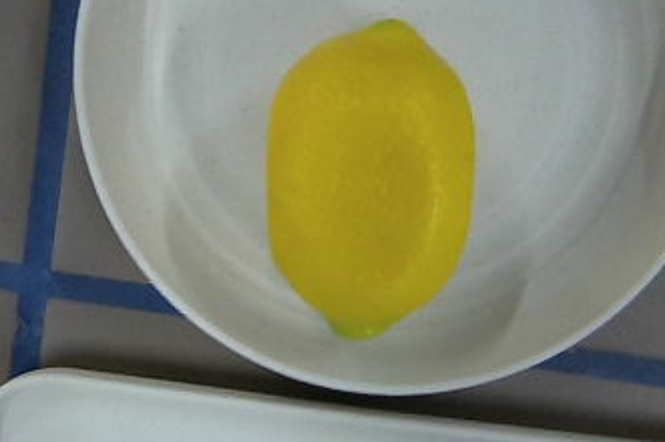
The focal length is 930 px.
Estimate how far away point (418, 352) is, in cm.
30.3
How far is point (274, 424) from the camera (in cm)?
32.3
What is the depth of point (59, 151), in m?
0.312
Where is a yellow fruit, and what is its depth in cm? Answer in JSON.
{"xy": [372, 121], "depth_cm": 24.9}
